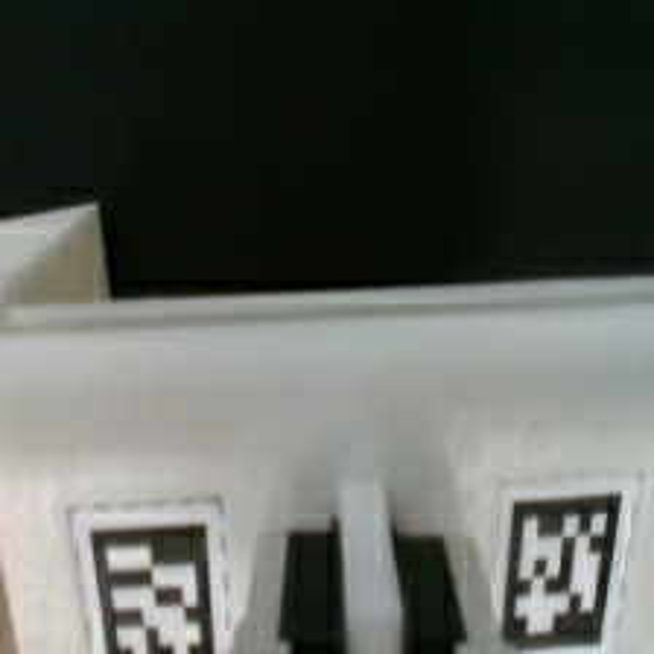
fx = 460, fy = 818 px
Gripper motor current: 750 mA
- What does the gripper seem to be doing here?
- It seems to be gripping a pale, handle-like piece on the front of a white object, perhaps to pull it.
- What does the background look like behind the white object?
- Plain and nearly black
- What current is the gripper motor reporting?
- 750 mA
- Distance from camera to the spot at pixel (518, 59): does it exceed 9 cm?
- Yes
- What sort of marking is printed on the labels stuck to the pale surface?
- They have blocky patterns of black and white squares, like fiducial markers.
